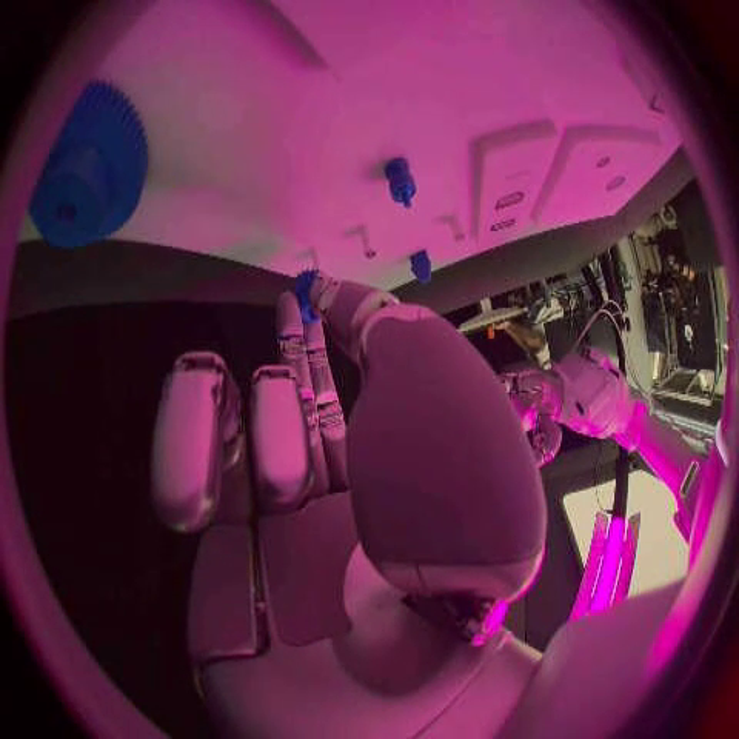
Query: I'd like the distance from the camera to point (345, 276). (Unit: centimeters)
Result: roughly 21 cm
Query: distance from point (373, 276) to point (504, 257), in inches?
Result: roughly 8 in
